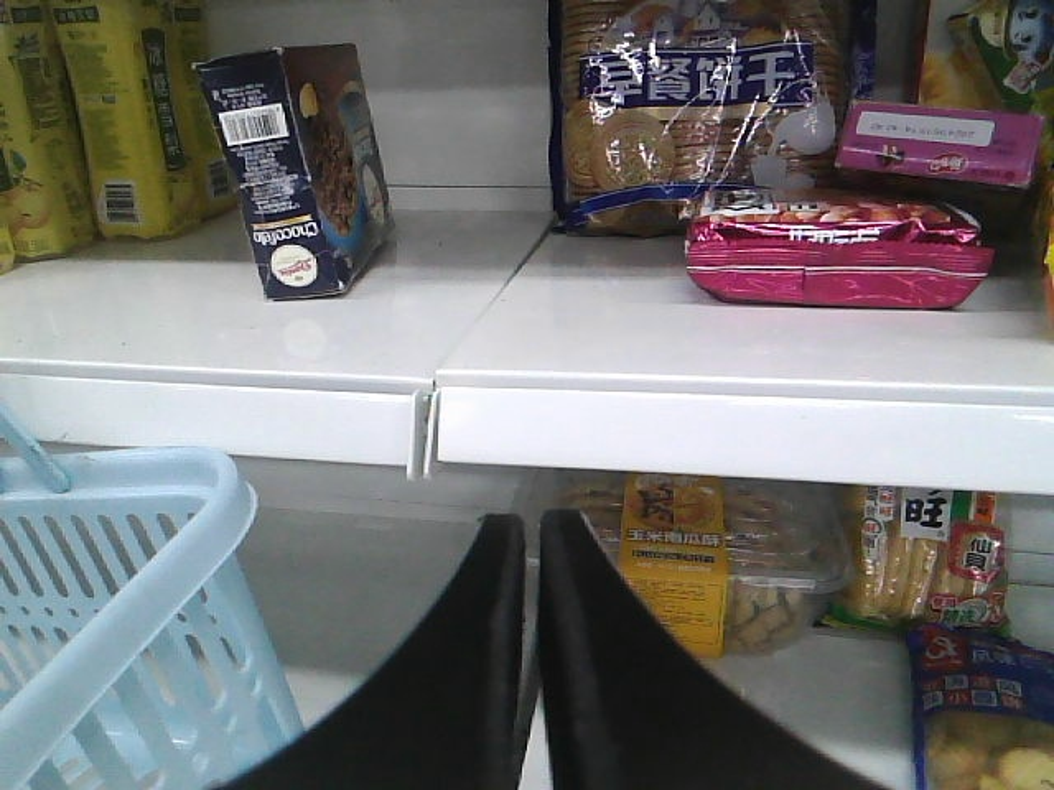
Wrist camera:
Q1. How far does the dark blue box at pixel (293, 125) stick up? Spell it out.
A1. five inches

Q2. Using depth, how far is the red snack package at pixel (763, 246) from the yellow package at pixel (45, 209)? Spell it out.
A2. seventeen inches

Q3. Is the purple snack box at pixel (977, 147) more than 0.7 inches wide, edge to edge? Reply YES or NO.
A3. YES

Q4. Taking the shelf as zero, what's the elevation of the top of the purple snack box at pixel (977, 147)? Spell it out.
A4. three inches

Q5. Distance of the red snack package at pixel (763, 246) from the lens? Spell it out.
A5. fourteen inches

